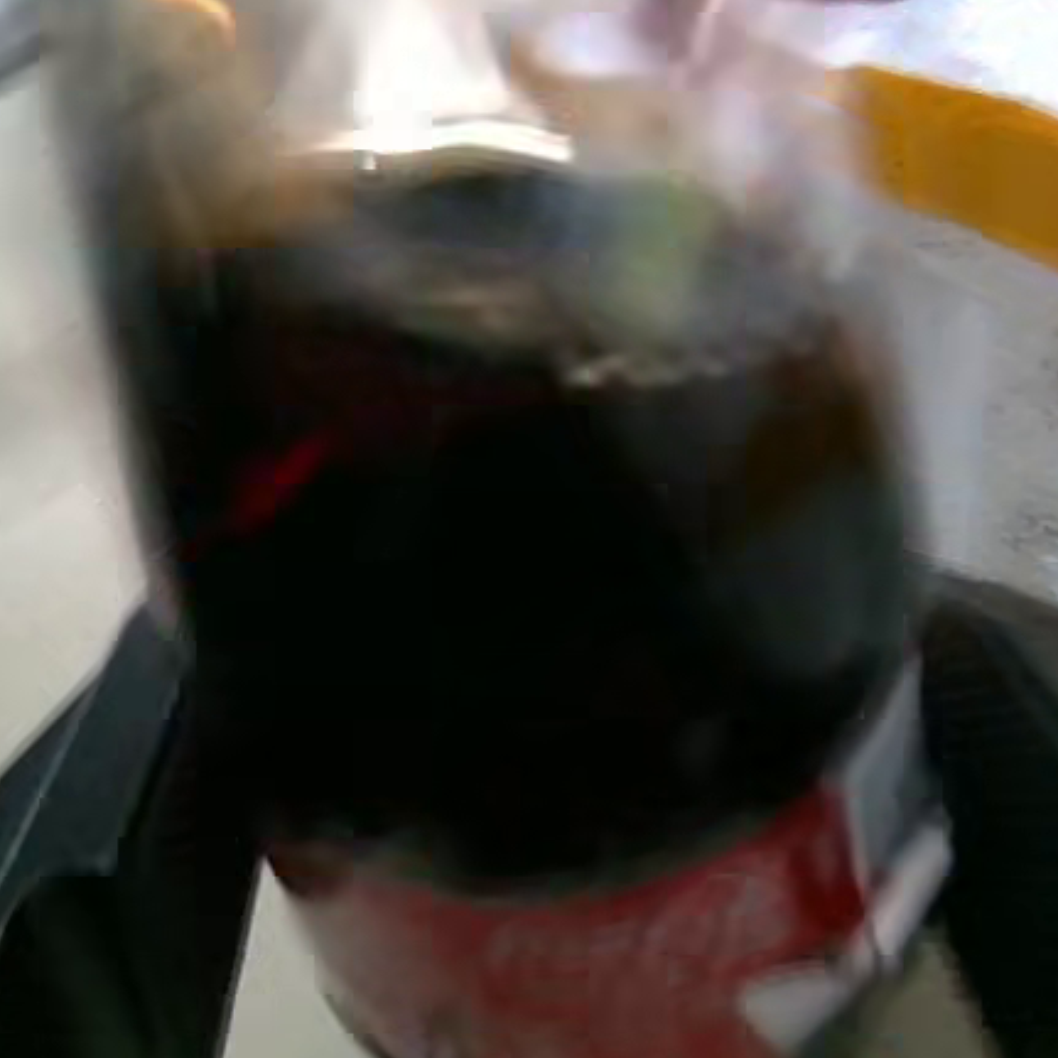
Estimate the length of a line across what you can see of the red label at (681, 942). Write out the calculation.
Actual size ~ 4.4 cm
Edge pixels: (382, 1056), (947, 842)
Size in the image = sqrt((947 - 382)**2 + (1056 - 842)**2) = 604 px
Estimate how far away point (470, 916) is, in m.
0.061
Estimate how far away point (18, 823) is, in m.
0.061
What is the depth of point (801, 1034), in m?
0.065
